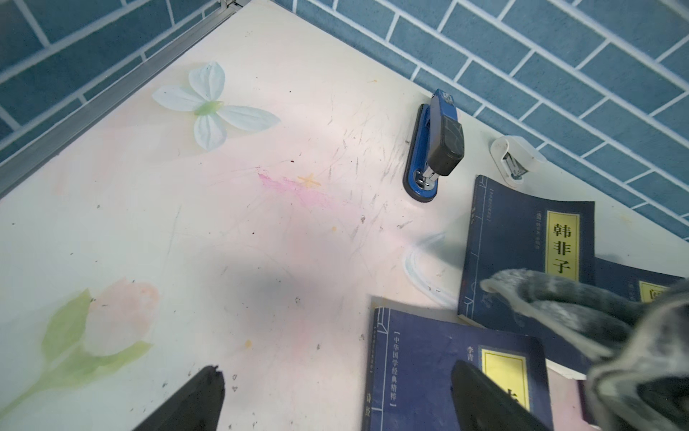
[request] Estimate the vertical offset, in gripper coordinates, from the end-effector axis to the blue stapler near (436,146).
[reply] Up: 50mm.
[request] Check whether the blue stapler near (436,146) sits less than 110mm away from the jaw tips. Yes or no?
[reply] No.
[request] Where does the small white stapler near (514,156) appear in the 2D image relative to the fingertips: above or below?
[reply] Above.
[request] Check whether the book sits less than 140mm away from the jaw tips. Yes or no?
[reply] No.
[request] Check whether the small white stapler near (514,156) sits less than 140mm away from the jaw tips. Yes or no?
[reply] No.
